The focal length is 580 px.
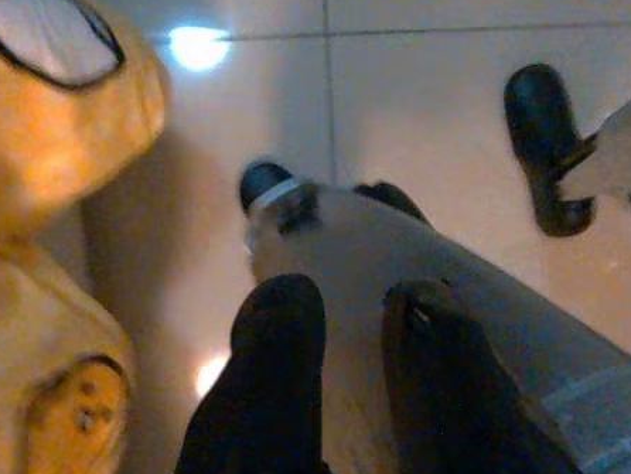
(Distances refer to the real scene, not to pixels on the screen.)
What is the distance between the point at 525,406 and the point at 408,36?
602mm

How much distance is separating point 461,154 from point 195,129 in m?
0.29

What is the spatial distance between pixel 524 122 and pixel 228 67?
12.57 inches

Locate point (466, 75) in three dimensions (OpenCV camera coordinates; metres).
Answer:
(0.163, -0.175, 0.634)

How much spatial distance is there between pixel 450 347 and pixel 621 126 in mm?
425

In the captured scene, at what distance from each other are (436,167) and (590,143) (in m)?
0.17

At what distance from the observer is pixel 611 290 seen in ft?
2.26

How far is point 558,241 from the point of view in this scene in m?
0.68

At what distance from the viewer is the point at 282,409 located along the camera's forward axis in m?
0.07

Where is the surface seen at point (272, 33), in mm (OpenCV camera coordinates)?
(-45, -212, 605)

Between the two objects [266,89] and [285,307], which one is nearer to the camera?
[285,307]

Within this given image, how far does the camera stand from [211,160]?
0.62 metres

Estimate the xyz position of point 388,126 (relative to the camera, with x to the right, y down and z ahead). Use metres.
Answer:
(0.079, -0.120, 0.634)

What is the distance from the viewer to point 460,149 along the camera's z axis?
0.65m

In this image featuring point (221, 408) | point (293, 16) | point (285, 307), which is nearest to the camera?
point (221, 408)

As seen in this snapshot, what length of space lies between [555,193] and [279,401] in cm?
60.8

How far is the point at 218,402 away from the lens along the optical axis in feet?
0.23

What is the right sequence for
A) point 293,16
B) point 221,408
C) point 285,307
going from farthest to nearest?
point 293,16, point 285,307, point 221,408

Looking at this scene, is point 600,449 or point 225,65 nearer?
point 600,449

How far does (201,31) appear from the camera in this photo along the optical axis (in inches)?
23.56

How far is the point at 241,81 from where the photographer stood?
0.61 m

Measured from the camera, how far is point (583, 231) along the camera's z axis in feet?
2.14
